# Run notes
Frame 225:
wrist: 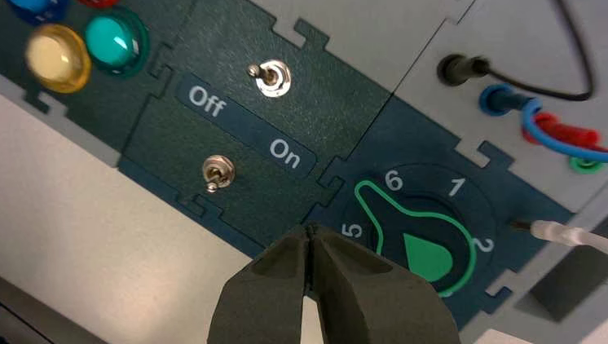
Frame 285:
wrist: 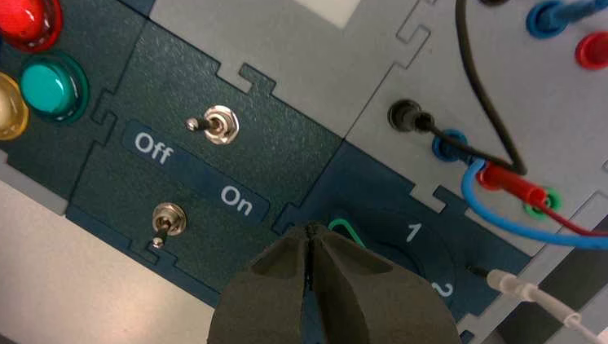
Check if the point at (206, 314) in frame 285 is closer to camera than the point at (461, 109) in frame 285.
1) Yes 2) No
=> 2
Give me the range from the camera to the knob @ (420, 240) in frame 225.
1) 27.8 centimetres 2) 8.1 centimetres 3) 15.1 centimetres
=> 3
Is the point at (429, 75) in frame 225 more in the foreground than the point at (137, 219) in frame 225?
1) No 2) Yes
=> 2
